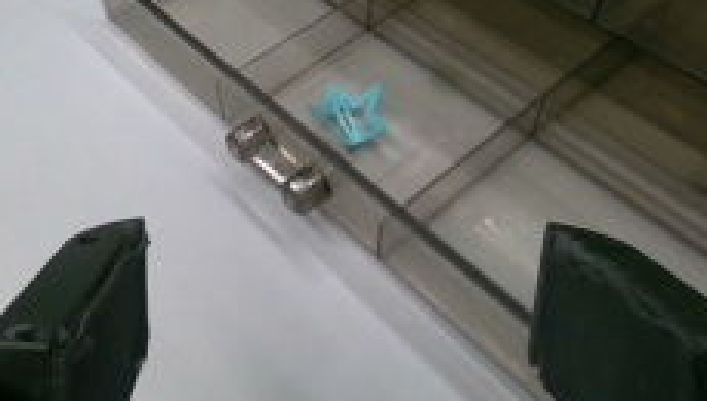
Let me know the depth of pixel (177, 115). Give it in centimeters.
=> 22.1 cm
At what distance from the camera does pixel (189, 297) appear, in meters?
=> 0.180 m
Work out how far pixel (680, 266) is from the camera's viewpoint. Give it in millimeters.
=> 190 mm
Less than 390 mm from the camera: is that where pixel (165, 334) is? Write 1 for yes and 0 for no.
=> 1
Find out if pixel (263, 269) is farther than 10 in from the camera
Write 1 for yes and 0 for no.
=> 0
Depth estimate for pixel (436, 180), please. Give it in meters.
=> 0.187 m
